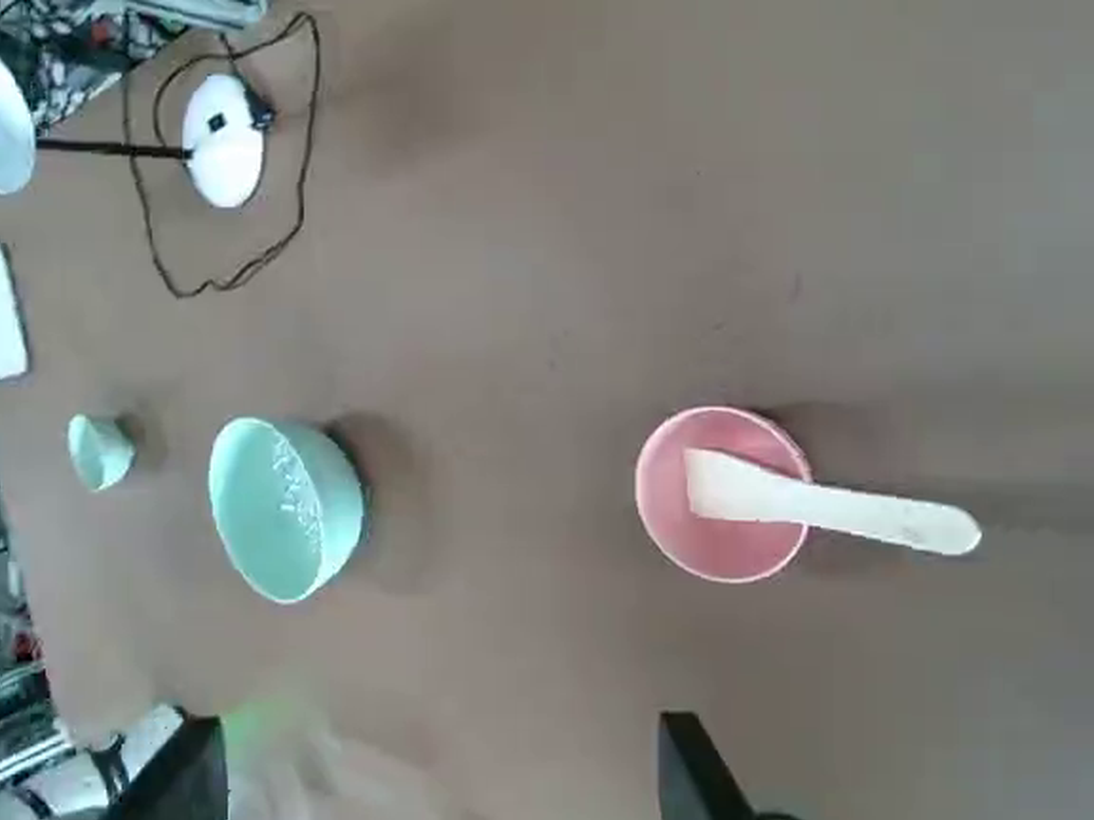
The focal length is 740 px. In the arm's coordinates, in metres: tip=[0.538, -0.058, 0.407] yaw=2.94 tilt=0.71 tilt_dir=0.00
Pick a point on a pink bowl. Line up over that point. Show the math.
Pink bowl: at (730, 547)
Spot straight below the gripper: (898, 421)
Offset right in the image ~ -0.088 m
Offset up in the image ~ -0.097 m
Image right, in the arm's axes = (cos(yaw), sin(yaw)) = (cos(2.94), sin(2.94)) = (-0.980, 0.200)
Image up, in the arm's axes = (-sin(yaw), cos(yaw)) = (-0.200, -0.980)
Move = offset right * image right + offset up * image up = -0.088 * (-0.980, 0.200) + (-0.097) * (-0.200, -0.980) = (0.106, 0.077) m
Target = tip + move = (0.538, -0.058) + (0.106, 0.077) = (0.644, 0.019) m
Distance to move = sqrt(0.106**2 + 0.077**2) = 0.131 m
Lined up to begin with (within 0.02 m)? 0.131 >= 0.02, so no
